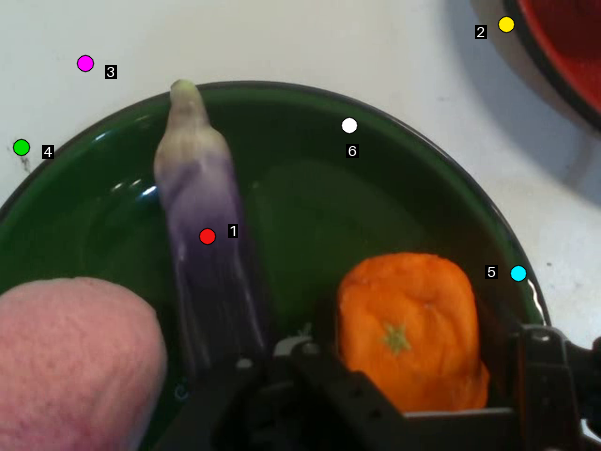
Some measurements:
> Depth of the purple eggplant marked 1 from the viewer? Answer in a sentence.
The purple eggplant marked 1 sits about 212mm away.
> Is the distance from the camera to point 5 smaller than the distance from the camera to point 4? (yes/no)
Yes.
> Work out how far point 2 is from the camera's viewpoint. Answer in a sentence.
Point 2 sits about 252mm away.
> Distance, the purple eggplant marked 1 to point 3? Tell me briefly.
Roughly 109mm in a straight line.
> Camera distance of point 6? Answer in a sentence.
Point 6 sits about 228mm away.
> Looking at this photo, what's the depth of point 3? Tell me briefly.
258mm.
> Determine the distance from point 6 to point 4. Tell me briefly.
~144mm
